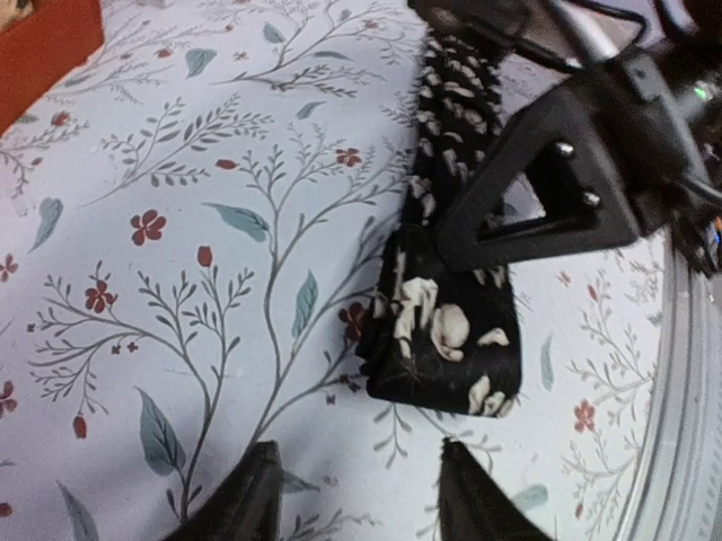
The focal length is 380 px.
| real distance the spot at 609,268 to the spot at 359,88 (centimetres) | 20.6 |
| farther one between the spot at 359,88 and the spot at 349,286 | spot at 359,88 |
| the spot at 311,431 observed depth (centimetres) | 12.9 |
